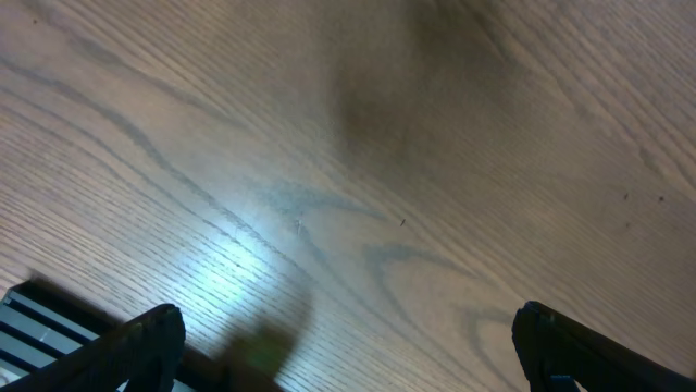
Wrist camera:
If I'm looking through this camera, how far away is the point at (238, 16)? 11.8 inches
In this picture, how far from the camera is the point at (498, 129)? 12.9 inches
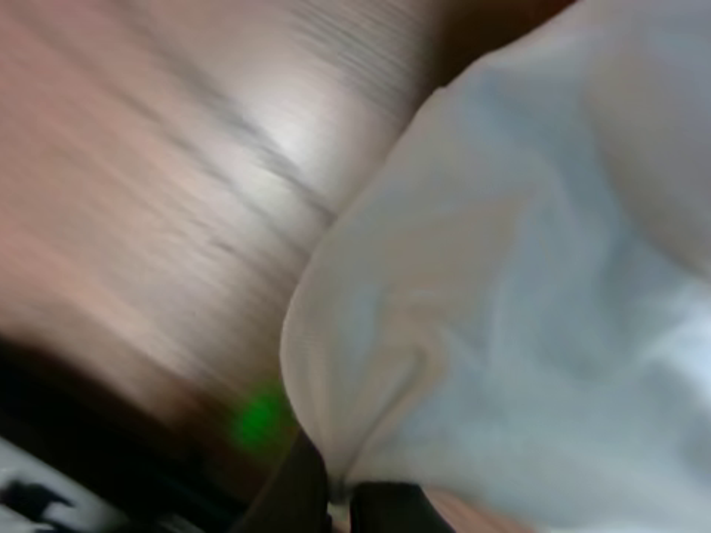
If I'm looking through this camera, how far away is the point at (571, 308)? 5.5 inches
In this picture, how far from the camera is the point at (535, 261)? 5.4 inches
